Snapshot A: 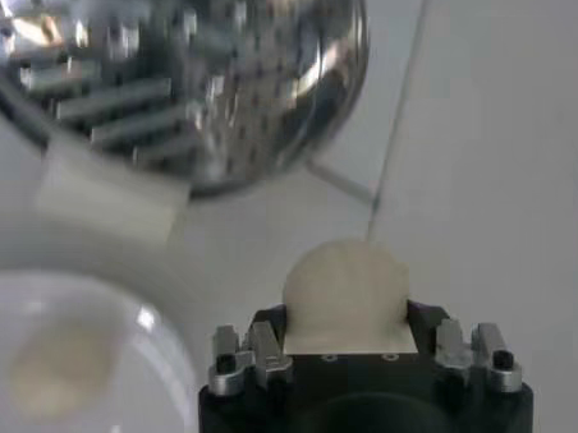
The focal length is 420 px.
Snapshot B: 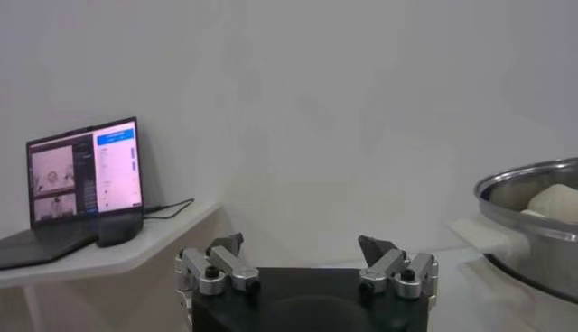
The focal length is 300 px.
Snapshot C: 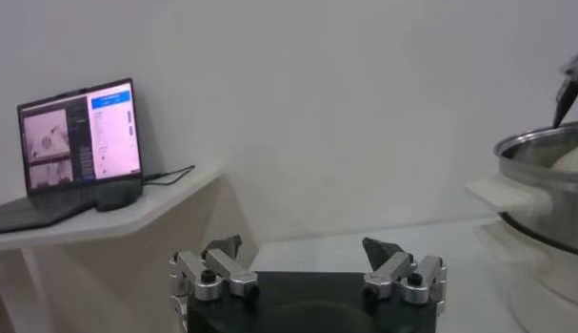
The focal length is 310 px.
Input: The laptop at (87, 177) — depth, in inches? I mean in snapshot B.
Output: 30.1 inches
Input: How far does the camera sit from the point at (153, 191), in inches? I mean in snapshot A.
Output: 11.3 inches
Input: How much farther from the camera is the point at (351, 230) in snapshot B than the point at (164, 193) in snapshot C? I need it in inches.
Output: 4.8 inches
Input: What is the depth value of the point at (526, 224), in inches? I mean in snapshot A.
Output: 30.6 inches
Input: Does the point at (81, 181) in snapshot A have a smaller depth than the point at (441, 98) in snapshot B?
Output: yep
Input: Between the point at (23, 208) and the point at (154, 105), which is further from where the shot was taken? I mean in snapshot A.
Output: the point at (23, 208)
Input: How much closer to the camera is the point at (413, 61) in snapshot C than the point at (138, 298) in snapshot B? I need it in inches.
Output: 8.2 inches
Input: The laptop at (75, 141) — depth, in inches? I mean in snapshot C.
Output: 30.6 inches
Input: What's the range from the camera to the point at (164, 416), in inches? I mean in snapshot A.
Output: 17.7 inches
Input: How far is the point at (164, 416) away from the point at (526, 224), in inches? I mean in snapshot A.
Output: 27.7 inches
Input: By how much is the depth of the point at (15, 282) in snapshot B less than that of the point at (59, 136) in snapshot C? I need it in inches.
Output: 12.5 inches
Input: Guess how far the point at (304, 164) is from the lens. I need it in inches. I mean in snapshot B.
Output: 28.0 inches
